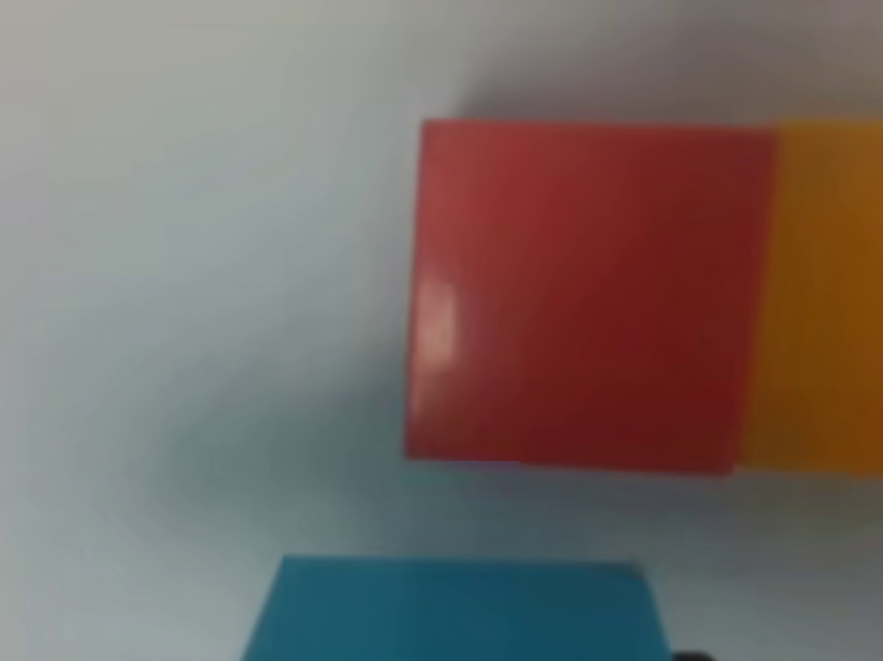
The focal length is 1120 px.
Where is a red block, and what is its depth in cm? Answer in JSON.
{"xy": [589, 256], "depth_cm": 13.0}
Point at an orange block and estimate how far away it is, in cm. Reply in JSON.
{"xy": [872, 384], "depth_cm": 13.2}
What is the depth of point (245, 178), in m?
0.175
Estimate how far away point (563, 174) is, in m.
0.129
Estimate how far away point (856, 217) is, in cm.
12.8
